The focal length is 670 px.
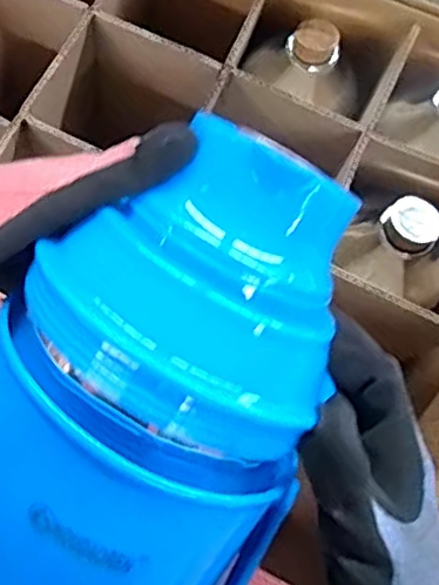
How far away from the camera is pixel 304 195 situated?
276 mm

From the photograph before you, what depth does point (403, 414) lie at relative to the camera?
319mm

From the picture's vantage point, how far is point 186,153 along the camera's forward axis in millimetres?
263

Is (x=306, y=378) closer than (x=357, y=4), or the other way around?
(x=306, y=378)

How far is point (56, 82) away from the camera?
60.8 centimetres

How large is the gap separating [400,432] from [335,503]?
0.052 metres

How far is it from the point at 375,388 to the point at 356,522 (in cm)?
6.4

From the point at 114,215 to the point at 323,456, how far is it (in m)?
0.128

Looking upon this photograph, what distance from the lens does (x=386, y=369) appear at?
0.325 m

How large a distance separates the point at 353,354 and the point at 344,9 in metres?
0.479

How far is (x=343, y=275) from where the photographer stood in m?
0.588

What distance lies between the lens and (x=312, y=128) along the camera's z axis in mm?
629

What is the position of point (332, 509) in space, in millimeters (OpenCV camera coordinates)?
(43, 83, 284)

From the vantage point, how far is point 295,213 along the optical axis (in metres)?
0.276

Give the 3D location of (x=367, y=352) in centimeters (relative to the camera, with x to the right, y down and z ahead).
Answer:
(6.8, 2.6, 32.8)

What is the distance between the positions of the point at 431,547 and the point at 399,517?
2.1 cm

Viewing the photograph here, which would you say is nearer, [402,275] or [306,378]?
[306,378]

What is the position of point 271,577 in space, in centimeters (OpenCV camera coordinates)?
(3.5, 20.2, 52.6)

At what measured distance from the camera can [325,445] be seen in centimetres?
27.8

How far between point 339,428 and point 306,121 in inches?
16.26
